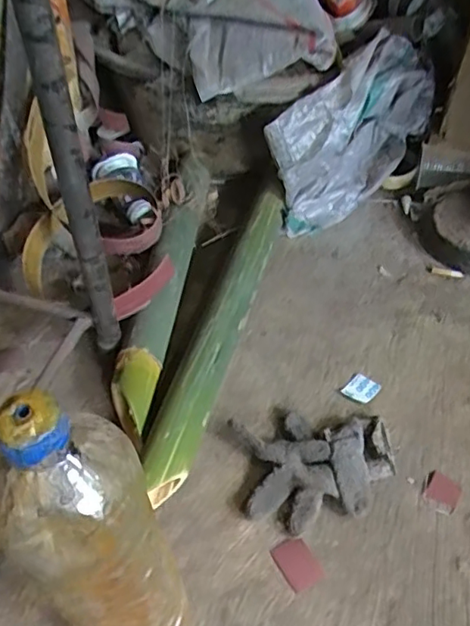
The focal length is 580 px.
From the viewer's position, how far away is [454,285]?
2.592 feet

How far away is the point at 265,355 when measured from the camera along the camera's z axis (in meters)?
0.70

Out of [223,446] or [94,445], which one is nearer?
[94,445]

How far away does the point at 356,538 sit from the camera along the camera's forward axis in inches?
21.79

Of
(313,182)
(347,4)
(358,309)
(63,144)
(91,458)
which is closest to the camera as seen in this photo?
(91,458)

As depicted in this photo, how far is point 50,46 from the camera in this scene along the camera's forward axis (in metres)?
0.44

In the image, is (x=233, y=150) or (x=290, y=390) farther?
(x=233, y=150)

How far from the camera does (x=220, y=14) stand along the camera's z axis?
769 mm

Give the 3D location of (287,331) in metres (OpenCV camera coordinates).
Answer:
(0.066, 0.023, 0.731)

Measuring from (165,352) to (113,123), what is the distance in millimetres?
447

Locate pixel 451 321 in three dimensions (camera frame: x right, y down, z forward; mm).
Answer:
(277, 11, 738)

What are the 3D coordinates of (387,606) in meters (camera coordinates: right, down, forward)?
(0.136, 0.262, 0.514)

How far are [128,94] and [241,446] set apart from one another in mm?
564

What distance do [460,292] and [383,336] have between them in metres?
0.14

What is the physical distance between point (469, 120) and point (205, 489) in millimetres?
663

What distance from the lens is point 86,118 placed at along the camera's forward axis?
35.72 inches

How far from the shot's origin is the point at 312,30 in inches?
28.38

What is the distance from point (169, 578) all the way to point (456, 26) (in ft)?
2.82

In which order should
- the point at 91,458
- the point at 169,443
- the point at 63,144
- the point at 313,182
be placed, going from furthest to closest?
the point at 313,182, the point at 169,443, the point at 63,144, the point at 91,458

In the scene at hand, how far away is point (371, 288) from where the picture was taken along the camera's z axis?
78.7 centimetres

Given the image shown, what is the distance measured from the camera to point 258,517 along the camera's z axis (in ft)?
1.85

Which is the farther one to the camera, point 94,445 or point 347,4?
point 347,4

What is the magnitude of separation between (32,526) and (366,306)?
555mm
